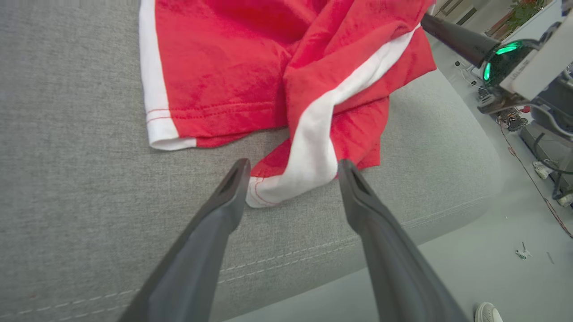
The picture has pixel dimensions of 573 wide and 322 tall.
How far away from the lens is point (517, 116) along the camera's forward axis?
2056 millimetres

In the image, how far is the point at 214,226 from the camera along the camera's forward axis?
0.069 metres

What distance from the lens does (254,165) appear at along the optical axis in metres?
0.138

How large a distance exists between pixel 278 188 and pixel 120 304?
9.2 cm

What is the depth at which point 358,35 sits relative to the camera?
0.147 metres

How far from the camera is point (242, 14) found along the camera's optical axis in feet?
0.507

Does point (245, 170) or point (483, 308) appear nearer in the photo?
point (245, 170)

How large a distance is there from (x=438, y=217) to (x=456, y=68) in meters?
3.106

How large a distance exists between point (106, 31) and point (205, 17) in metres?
0.059

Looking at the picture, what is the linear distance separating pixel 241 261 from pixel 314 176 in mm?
68

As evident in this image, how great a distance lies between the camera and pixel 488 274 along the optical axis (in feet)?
2.554

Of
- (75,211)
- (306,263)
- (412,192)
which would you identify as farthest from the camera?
(412,192)

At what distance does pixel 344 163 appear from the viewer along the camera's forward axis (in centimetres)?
9.7

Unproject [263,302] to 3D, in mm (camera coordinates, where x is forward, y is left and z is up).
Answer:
(144, 15, -99)

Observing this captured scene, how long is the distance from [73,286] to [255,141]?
0.113 m

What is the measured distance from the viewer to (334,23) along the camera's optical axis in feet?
0.494

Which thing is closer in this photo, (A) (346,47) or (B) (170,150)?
(B) (170,150)

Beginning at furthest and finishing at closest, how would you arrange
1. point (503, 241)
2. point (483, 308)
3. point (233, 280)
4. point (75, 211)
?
point (503, 241) → point (483, 308) → point (233, 280) → point (75, 211)

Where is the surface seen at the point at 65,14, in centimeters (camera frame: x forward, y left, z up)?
(10.9, 12.0, 7.7)

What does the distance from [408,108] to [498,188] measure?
28.5 centimetres

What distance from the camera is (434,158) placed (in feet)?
0.884

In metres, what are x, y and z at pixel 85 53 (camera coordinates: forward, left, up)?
(0.109, 0.105, 0.053)
